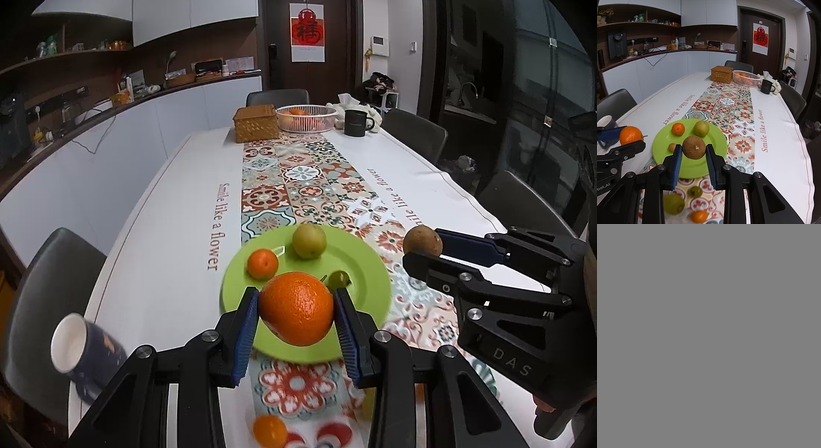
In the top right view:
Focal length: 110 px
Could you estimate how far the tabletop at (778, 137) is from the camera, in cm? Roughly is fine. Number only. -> 32
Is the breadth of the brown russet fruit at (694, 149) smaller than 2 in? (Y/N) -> Y.
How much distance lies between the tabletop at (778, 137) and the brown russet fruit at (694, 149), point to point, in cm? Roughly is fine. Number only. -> 40
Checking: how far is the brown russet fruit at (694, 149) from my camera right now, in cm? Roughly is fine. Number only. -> 11
